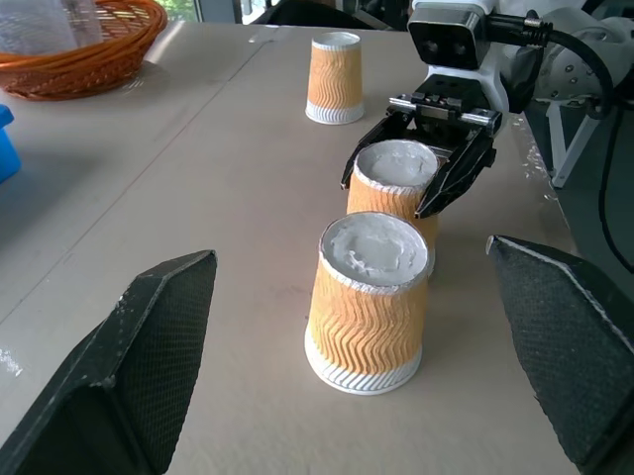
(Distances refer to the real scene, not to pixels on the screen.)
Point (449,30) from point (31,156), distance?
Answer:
42.0 centimetres
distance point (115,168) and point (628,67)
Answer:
46.0 centimetres
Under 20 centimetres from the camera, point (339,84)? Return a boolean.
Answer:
false
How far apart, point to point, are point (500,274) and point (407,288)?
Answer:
8.6 centimetres
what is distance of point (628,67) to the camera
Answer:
30.1 centimetres
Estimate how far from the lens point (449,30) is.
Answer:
22.8 centimetres
